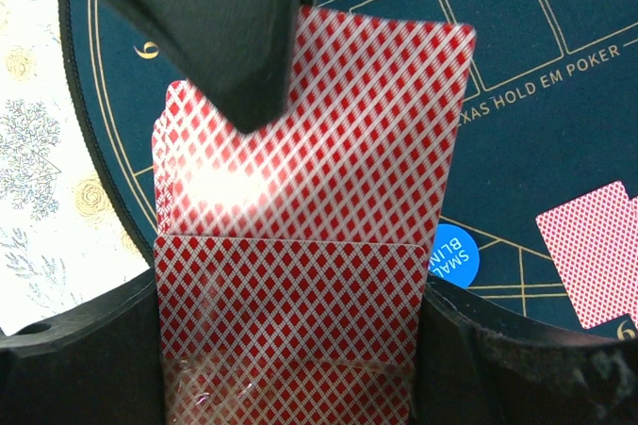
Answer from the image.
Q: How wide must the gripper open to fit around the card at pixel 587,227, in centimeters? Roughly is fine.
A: 6
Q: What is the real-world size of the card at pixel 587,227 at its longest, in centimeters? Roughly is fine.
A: 9
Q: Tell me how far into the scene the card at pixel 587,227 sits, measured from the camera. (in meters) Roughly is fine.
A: 0.28
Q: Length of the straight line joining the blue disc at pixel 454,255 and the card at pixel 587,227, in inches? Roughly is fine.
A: 4
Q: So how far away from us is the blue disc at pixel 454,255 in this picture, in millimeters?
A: 278
